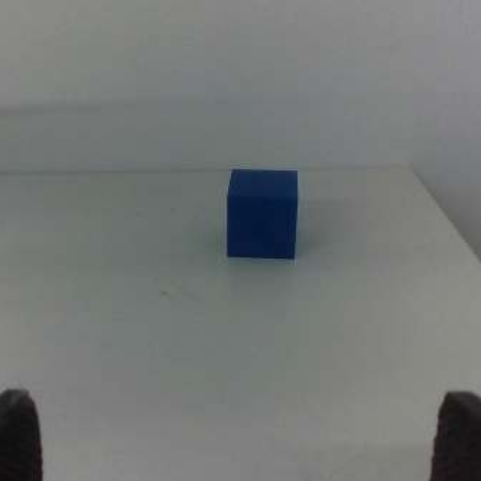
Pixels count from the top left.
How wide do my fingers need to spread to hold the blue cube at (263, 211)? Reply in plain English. It's about 1.9 in across.
